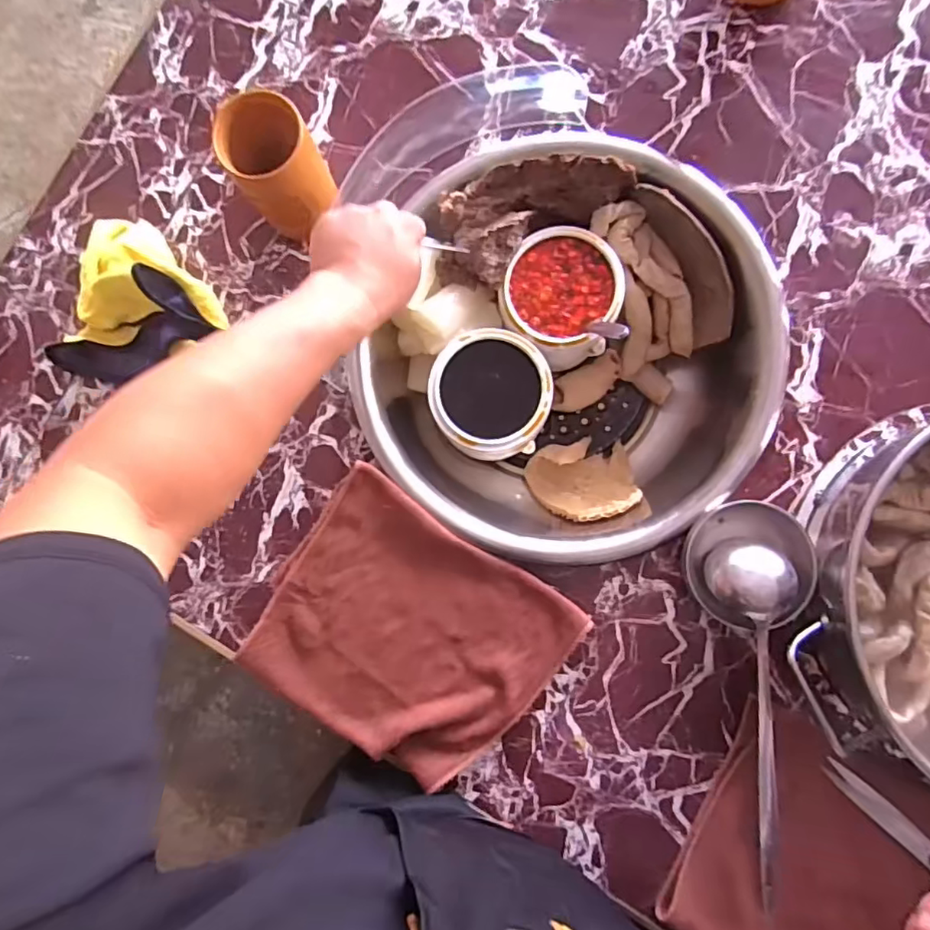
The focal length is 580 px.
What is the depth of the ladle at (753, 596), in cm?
53.6
